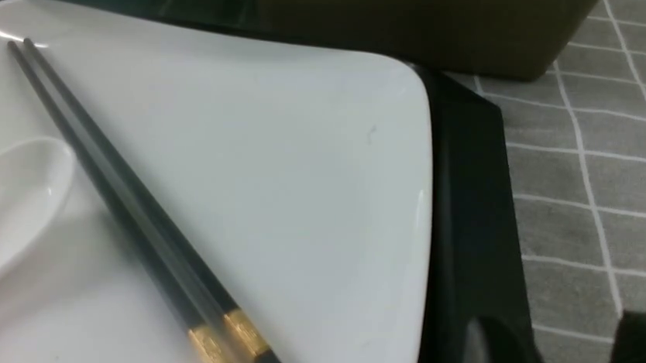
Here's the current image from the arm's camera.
Operator: Of the two, the spot at (312, 70) and the tray at (469, 202), which is closest to the camera?
[A] the spot at (312, 70) [B] the tray at (469, 202)
Robot: [B]
Operator: The spot at (67, 1) or the spot at (91, 197), which one's closer?
[A] the spot at (67, 1) [B] the spot at (91, 197)
Robot: [B]
Operator: What is the depth value of the spot at (420, 118)?
[A] 33 cm [B] 21 cm [C] 8 cm [D] 13 cm
Robot: [A]
Operator: Report the depth value at the spot at (142, 329).
[A] 6 cm [B] 12 cm [C] 26 cm
Robot: [C]
